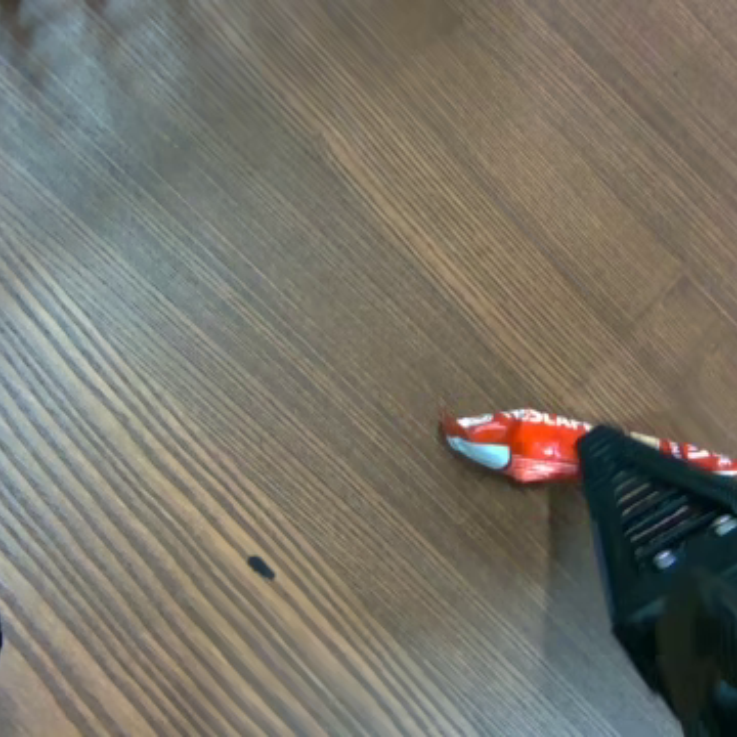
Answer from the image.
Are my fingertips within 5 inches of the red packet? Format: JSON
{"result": false}
